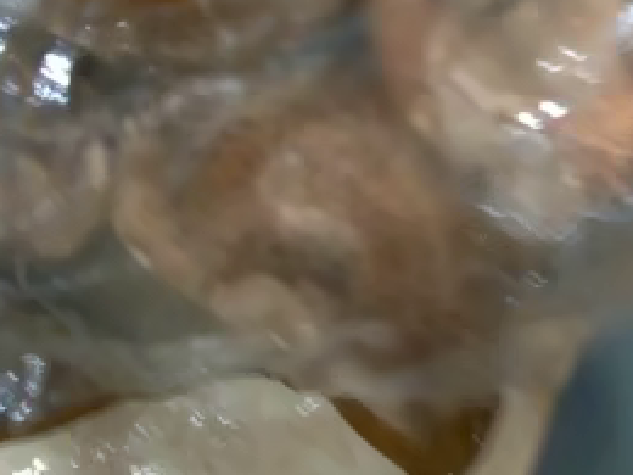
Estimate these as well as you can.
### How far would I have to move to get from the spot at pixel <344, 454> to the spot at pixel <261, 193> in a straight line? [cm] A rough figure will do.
roughly 4 centimetres

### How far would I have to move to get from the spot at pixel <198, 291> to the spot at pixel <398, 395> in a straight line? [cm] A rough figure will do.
roughly 3 centimetres

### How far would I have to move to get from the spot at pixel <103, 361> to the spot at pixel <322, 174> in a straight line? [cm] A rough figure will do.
roughly 4 centimetres

